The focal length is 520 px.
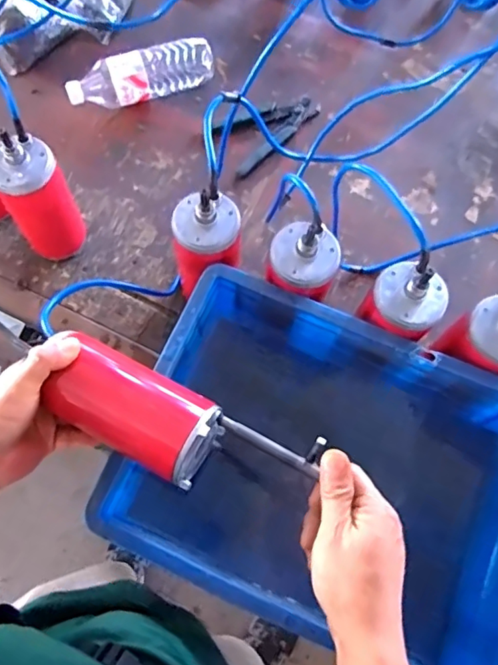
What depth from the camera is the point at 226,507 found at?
1.950 ft

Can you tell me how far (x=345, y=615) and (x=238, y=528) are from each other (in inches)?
8.94

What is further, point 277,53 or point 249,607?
point 277,53

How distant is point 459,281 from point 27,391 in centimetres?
58.0

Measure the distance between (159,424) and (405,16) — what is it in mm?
792

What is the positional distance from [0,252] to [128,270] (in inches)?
7.12

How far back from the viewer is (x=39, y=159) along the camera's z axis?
572mm

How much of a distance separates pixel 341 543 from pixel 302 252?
0.281 meters

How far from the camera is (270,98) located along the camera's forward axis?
80.9 centimetres

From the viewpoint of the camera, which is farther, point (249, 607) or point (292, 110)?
point (292, 110)

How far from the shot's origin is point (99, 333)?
2.247ft

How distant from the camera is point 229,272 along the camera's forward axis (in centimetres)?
56.0

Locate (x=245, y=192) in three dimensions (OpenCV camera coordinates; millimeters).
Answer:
(-6, -206, 770)

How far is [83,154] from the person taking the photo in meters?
0.777

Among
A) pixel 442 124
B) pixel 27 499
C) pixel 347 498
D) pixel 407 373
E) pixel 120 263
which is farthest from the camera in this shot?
pixel 27 499

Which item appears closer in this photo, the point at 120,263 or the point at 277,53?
the point at 120,263

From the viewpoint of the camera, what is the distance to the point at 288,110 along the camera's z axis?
0.813 meters

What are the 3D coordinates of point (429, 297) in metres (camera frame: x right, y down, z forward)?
(0.183, -0.036, 0.540)

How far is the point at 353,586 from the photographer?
0.377 metres

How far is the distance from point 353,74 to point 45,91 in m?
0.494

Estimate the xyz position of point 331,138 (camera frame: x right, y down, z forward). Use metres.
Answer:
(0.127, -0.300, 0.812)

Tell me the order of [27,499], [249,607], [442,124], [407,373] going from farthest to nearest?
[27,499] > [442,124] > [407,373] > [249,607]

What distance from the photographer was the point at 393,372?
601 mm
